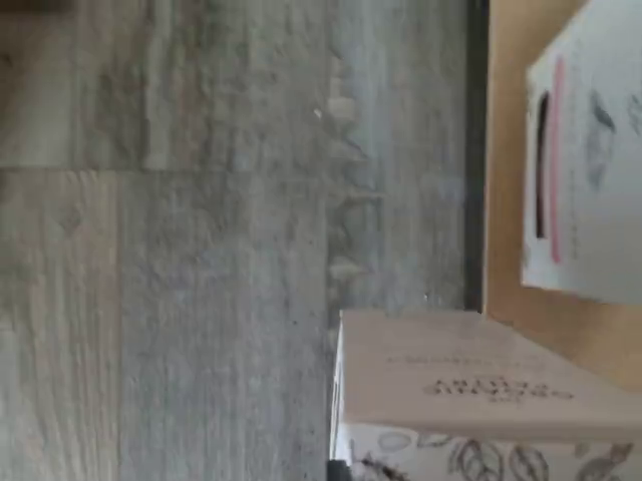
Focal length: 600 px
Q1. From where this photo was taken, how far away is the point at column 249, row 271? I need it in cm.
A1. 41.4

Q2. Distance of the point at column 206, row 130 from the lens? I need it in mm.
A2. 415

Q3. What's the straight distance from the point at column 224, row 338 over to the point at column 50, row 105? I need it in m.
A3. 0.199

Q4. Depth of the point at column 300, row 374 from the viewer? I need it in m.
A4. 0.414

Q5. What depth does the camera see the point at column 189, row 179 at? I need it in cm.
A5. 41.5

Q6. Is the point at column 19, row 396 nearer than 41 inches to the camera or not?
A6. Yes

